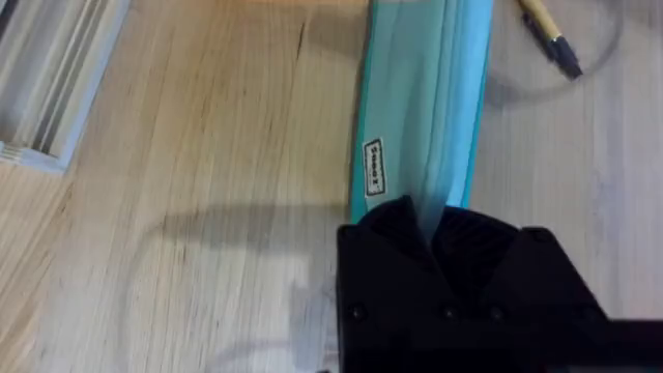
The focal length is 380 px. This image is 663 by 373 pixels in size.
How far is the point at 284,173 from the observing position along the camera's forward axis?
0.267 metres

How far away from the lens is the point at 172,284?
0.823 ft

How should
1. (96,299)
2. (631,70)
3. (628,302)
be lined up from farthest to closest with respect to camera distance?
(631,70) → (628,302) → (96,299)

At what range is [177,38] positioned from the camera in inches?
10.99

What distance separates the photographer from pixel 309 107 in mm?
276

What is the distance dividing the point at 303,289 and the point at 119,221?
13.3 centimetres

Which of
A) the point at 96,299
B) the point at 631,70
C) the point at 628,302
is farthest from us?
the point at 631,70

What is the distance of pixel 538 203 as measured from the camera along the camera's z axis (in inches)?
10.84

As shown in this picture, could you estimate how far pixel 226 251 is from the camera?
0.256 metres

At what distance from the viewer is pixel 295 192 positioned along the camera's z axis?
0.266m

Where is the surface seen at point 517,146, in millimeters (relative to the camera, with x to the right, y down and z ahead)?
(141, -33, 282)

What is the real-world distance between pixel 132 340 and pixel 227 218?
0.098m

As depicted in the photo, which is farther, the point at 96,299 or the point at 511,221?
the point at 511,221

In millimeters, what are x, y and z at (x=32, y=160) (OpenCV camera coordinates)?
(-179, -18, 228)

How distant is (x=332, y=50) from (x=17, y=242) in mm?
254

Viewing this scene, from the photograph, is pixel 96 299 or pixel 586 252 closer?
pixel 96 299

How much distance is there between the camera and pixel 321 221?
0.263m

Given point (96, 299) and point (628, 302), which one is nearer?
point (96, 299)

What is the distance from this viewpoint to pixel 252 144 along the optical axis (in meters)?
0.269

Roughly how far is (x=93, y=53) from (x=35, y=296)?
168 mm

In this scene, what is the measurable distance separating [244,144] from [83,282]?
0.457 feet

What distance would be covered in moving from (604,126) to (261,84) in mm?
262

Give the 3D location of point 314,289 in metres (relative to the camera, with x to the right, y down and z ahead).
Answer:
(-0.010, 0.067, 0.256)
